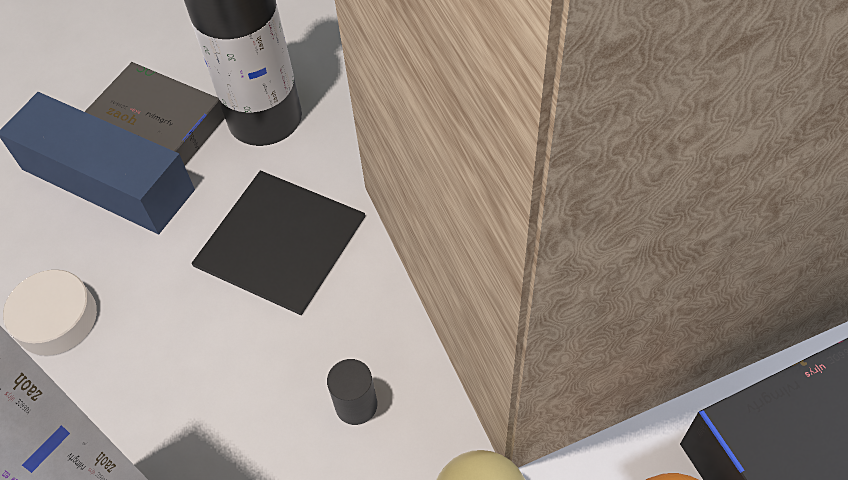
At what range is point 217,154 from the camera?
0.70m

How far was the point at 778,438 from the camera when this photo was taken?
505 millimetres

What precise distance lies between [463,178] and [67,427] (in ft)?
0.66

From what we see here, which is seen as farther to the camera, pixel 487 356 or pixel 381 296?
pixel 381 296

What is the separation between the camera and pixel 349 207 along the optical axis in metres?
0.66

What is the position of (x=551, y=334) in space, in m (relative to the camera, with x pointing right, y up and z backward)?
(0.058, -0.043, -0.410)

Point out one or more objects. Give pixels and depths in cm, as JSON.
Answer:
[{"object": "tile", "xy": [279, 241], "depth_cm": 65.0}]

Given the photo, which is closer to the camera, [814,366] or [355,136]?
[814,366]

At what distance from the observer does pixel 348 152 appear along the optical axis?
698 mm

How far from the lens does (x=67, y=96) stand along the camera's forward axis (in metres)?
0.74

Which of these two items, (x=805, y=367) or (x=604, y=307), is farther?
(x=805, y=367)

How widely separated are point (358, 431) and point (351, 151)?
227 mm

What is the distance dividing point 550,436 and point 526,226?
0.24 metres

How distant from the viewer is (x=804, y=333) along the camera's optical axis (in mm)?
583

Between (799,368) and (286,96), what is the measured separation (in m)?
0.40

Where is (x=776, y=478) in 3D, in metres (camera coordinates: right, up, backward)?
(0.193, -0.131, -0.493)

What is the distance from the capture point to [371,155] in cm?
59.8

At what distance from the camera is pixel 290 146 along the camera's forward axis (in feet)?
2.31
